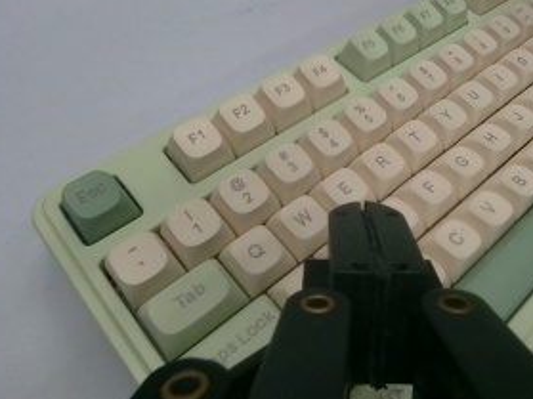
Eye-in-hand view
(1) With respect to the picture, does the spacebar head down or up to reach the green Esc key? Return JSON.
Solution: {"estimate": "up"}
(2) Does the green Esc key measure less than 40 millimetres in width? Return JSON.
Solution: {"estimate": true}
(3) From the camera's view, compared with the green Esc key, is the keyboard at (505, 113) right or left? Return JSON.
Solution: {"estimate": "right"}
